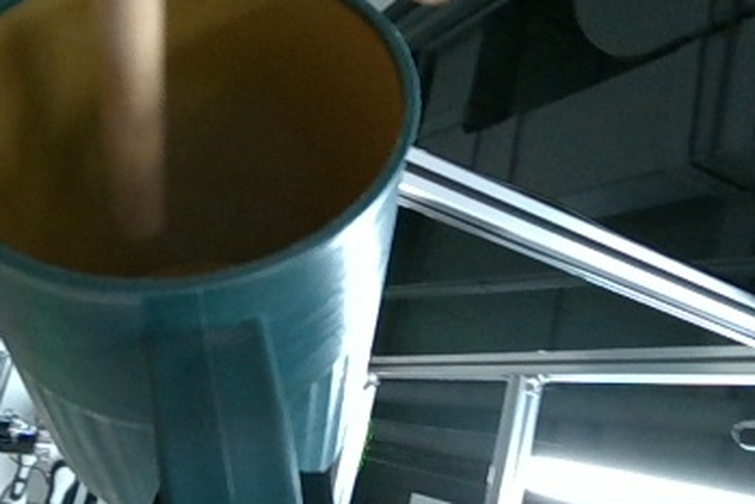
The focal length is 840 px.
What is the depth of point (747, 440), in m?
0.905
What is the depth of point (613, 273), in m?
0.795
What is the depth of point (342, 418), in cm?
16.2
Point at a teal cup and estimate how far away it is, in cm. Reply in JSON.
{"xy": [193, 355], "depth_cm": 11.6}
